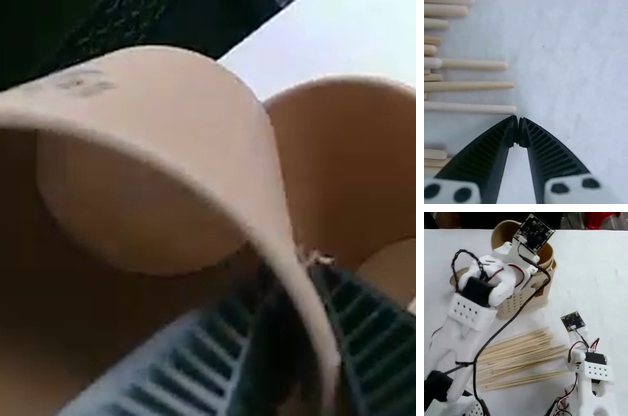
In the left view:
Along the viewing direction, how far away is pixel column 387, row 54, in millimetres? 355 millimetres
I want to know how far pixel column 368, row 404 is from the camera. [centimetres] 9.9 centimetres
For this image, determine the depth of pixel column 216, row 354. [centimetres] 10.5 centimetres
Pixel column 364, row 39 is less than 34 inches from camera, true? Yes
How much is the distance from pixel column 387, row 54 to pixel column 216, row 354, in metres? 0.277 metres
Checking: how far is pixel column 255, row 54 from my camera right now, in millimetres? 380 millimetres
